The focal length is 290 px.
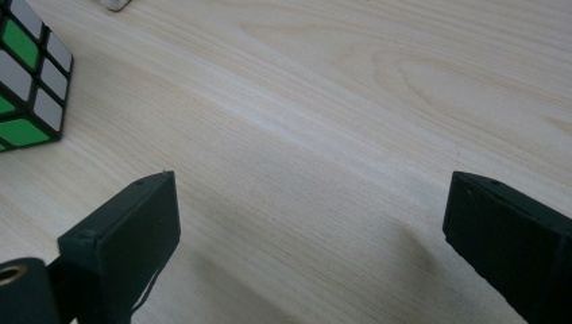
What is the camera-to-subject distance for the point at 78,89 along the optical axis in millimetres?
146

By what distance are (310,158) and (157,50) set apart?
0.10 m

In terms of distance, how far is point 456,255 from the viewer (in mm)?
104

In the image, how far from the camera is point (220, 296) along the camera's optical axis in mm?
100

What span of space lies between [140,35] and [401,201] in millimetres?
161

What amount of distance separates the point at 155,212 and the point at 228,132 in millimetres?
65

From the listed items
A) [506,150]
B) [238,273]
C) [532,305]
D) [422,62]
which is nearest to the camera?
[532,305]

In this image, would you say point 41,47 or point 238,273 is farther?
point 41,47

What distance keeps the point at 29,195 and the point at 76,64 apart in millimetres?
74

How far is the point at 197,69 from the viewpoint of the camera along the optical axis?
0.15 m

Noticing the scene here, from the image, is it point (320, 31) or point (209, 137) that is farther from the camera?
point (320, 31)

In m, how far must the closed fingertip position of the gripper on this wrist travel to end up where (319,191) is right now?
0.008

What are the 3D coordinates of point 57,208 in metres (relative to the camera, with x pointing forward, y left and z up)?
(0.116, 0.091, -0.019)

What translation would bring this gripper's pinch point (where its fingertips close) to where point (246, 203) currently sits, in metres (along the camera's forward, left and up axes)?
(0.003, 0.024, -0.010)

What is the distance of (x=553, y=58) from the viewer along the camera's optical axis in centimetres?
14.8

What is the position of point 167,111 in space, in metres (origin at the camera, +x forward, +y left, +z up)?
(0.138, 0.055, 0.024)

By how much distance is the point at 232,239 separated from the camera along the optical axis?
0.11 meters

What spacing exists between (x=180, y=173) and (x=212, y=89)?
0.05 meters

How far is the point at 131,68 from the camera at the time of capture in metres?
0.15

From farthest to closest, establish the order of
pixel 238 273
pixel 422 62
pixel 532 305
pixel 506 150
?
1. pixel 422 62
2. pixel 506 150
3. pixel 238 273
4. pixel 532 305

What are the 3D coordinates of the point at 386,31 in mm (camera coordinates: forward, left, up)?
(160, -55, 71)

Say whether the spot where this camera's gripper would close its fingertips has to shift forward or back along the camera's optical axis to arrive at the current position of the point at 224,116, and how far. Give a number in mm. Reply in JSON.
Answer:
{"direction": "forward", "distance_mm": 23}

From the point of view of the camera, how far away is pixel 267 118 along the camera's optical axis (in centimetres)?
13.4

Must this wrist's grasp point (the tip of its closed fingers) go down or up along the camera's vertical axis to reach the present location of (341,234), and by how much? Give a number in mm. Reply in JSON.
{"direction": "down", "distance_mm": 20}

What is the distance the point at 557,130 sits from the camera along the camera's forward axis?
128 millimetres

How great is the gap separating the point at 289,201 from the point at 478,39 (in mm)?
136
